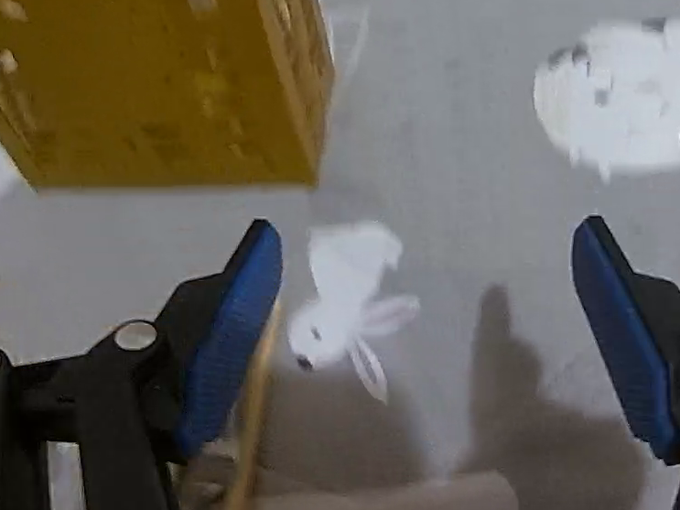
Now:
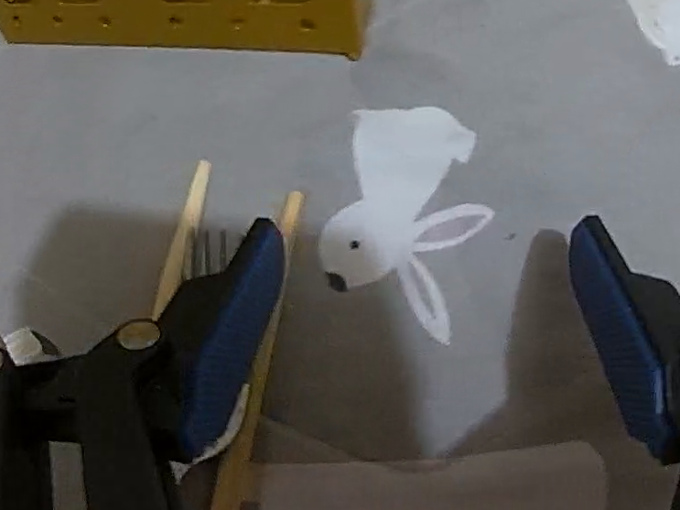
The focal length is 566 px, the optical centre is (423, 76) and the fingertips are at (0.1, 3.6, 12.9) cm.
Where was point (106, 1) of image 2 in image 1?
[111, 155]
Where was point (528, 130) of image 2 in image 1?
[451, 231]
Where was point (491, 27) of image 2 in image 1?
[421, 148]
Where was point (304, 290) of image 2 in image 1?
[281, 368]
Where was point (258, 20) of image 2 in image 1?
[232, 163]
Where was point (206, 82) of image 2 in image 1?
[198, 214]
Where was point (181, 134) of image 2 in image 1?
[181, 258]
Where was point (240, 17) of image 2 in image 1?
[217, 162]
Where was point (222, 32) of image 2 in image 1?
[206, 174]
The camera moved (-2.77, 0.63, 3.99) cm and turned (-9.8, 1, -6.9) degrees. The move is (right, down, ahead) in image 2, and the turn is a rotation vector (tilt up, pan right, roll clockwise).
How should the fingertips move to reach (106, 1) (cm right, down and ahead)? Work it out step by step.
In image 1: (111, 155)
Lens distortion: too large to triangulate
Depth by eye ~ 16.4 cm
Right of the camera ~ -10.5 cm
Down from the camera ~ -2.5 cm
From the fingertips = (right, down, depth) - fingertips = (-10.5, -2.5, 16.4) - (0.1, 3.6, 12.9) = (-10.6, -6.1, 3.5) cm
Between the fingers? no
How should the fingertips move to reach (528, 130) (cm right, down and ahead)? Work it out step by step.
In image 1: (451, 231)
Lens distortion: small
Corrected for the turn = (451, 231) rotated by (9.8, -1, 6.9) degrees = (428, 132)
Parallax in x = 428 - 528 = -100 px
Pixels from centre = 428 - 423 = 5 px
Depth = (focal length * move right - pixels from centre * move ahead) / parallax = (566 * (-2.77) - 5 * 3.99) / (-100) = (-1567.82 - 19.95) / (-100) = -1587.77 / (-100) = 15.9 cm
Right of the camera = (x - centre x) * depth / focal length = (528 - 423) * 15.9 / 566 = 2.9 cm
Down from the camera = (y - centre y) * depth / focal length = (130 - 76) * 15.9 / 566 = 1.5 cm
From the fingertips = (right, down, depth) - fingertips = (2.9, 1.5, 15.9) - (0.1, 3.6, 12.9) = (2.8, -2.1, 3.0) cm
Between the fingers? no
